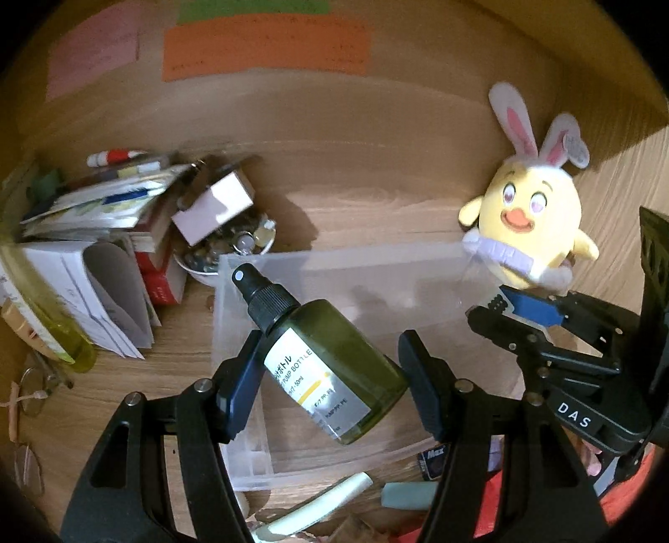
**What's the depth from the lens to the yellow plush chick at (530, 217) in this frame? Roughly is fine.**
24 centimeters

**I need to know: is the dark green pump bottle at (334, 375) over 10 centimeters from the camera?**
no

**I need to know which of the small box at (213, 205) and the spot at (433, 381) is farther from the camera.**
the small box at (213, 205)

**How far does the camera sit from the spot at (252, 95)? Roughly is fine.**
20 centimeters

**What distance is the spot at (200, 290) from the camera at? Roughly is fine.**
26 centimeters

